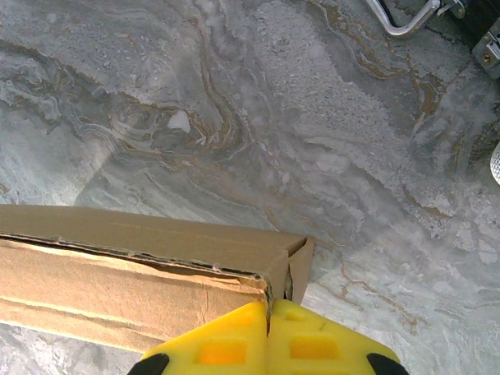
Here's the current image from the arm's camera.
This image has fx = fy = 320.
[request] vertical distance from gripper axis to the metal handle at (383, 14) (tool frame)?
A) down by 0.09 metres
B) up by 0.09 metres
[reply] B
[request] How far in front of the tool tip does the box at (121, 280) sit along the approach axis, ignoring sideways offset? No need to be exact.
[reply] 0.02 metres.
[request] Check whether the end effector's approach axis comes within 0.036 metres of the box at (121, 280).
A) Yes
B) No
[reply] B
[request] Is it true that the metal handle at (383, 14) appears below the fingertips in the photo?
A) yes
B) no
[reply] B
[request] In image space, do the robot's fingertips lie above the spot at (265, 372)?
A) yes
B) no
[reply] A
